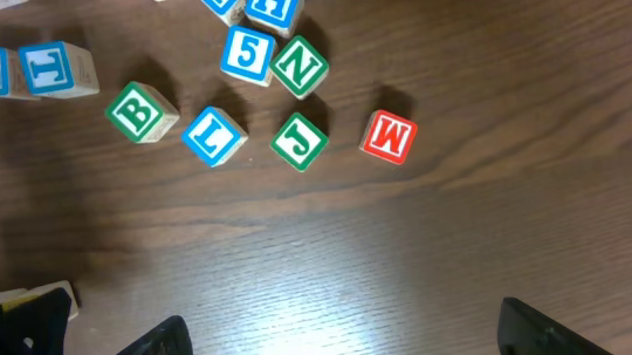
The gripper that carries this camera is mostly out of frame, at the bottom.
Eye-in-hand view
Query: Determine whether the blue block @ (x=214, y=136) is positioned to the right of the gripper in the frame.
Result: no
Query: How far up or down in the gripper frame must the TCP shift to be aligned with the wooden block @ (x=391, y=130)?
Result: 0.6 centimetres up
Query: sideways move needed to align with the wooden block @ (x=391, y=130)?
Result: 3.9 centimetres to the right
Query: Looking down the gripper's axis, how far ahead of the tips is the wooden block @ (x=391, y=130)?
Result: approximately 18.4 centimetres
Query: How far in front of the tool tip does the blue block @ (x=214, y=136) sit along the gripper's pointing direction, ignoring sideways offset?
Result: approximately 17.9 centimetres
